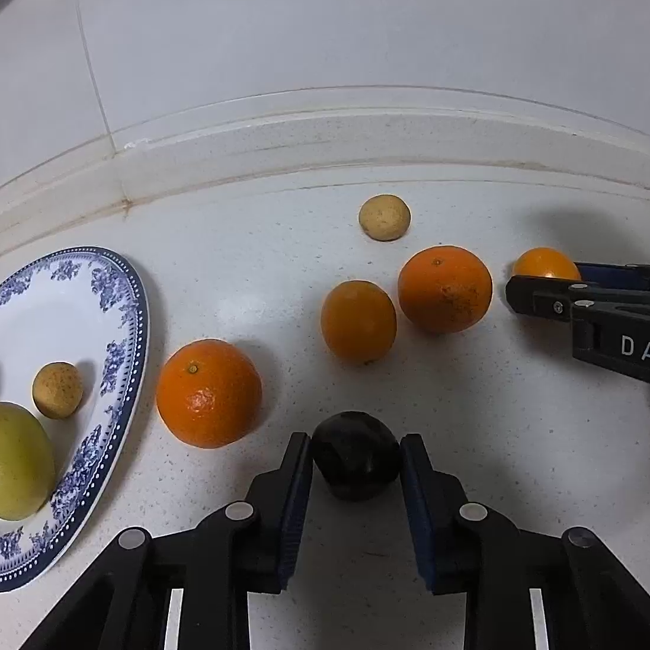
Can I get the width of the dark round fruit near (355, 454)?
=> ~2.6 centimeters
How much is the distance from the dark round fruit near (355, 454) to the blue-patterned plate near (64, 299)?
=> ~19.9 centimeters
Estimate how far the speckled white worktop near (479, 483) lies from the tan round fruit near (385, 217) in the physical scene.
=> ~13.7 centimeters
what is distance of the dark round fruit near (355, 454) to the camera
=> ~10.7 centimeters
